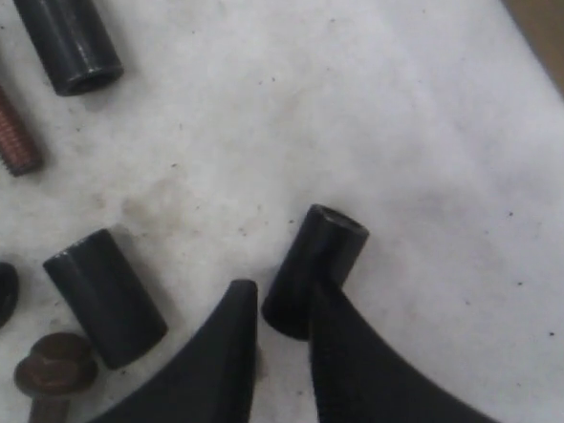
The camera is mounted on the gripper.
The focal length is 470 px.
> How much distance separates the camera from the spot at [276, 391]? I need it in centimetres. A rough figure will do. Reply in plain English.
Seen from the camera, the spot at [276, 391] lies at a depth of 14 cm.
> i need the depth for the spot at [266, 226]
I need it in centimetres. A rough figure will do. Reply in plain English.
The spot at [266, 226] has a depth from the camera of 13 cm.
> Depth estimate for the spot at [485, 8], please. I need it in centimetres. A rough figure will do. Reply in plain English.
In this image, the depth of the spot at [485, 8] is roughly 12 cm.
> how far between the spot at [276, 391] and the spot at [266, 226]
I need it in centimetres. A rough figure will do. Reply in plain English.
From the spot at [276, 391] to the spot at [266, 226] it is 5 cm.
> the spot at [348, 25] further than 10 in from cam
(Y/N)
N.
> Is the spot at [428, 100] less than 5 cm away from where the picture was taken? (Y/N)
N.
